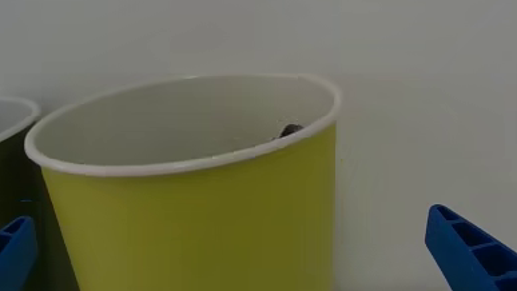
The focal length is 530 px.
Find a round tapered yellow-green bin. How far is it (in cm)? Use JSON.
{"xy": [203, 270], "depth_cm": 27.5}
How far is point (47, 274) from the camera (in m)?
0.42
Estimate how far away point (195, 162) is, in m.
0.26
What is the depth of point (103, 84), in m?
0.46
